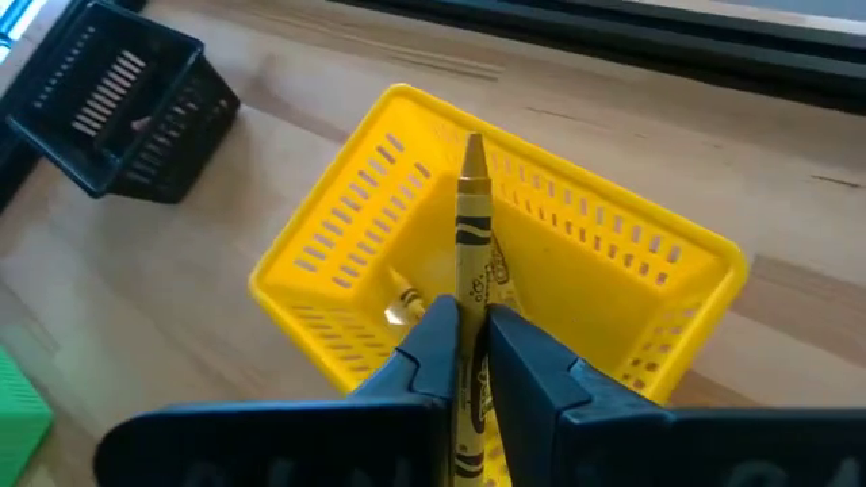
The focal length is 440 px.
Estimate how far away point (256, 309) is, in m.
0.255
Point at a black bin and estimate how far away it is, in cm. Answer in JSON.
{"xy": [125, 112], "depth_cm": 36.1}
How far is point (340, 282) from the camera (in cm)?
22.0
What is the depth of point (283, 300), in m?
0.189
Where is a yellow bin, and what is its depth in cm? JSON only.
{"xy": [629, 277], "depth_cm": 18.2}
